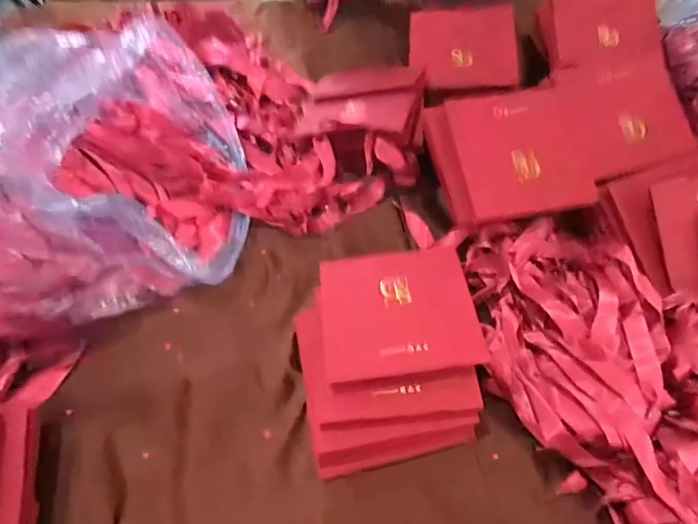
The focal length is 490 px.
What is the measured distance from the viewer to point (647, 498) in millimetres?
370

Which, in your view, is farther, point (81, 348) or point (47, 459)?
point (81, 348)

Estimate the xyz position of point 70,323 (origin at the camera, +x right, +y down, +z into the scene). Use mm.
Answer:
(-253, 57, 478)

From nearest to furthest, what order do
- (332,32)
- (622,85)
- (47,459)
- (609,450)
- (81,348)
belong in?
(609,450) → (47,459) → (81,348) → (622,85) → (332,32)

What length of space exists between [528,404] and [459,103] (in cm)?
31.2

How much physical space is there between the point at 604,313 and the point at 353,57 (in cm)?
50.1

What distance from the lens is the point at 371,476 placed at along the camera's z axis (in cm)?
41.3

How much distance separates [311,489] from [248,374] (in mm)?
121

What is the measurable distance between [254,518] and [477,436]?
0.662 feet

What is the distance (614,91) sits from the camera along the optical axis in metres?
0.535

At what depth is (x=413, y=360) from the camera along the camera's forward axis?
409 mm

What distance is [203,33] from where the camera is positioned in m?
0.683

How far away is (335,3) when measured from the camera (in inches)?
29.40

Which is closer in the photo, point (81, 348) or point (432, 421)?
point (432, 421)

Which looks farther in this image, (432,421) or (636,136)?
(636,136)

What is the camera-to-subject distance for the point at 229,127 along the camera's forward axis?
1.915 ft

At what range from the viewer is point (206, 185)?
54.3cm

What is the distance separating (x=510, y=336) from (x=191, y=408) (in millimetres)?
296

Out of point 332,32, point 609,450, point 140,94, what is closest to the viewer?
point 609,450

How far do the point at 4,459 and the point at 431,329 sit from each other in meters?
0.349

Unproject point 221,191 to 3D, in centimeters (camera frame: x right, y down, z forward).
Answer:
(-13.5, -7.6, 54.5)

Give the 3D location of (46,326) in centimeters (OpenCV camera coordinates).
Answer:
(-27.0, 5.9, 47.0)

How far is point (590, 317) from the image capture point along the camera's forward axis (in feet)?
1.410
